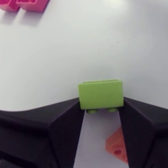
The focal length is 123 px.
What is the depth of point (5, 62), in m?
0.120
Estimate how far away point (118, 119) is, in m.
0.114
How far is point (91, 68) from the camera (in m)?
0.118
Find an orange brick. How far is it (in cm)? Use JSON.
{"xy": [117, 146], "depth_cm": 9.1}
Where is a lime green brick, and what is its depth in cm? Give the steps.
Location: (101, 94)
Edges: (79, 98), (123, 95)
Size in the image = sqrt((123 - 79)**2 + (98 - 95)**2) = 44 px
Physical size ~ 3.1 cm
Distance from the camera = focal length * physical size / size in the image = 123 * 3.1 / 44 = 8.7 cm
